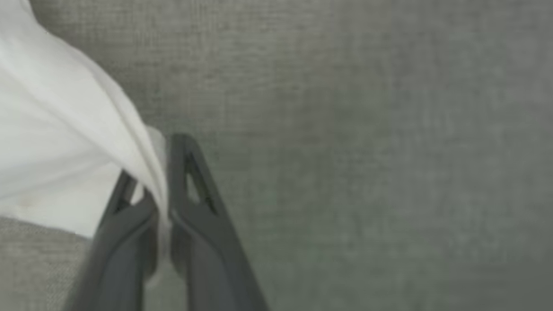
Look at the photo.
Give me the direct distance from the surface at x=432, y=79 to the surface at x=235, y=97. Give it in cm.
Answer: Roughly 6.0 cm in a straight line.
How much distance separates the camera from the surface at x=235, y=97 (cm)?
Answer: It's 13.7 cm away.
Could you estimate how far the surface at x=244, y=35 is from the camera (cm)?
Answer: Looks like 13.7 cm.
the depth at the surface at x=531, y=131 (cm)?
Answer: It's 15.2 cm away.
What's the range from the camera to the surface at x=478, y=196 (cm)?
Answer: Around 15.0 cm.
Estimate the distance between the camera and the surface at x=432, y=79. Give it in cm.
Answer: 14.7 cm.
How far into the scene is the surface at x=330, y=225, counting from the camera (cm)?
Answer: I'd say 14.3 cm.
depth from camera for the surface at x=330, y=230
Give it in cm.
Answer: That's 14.3 cm.
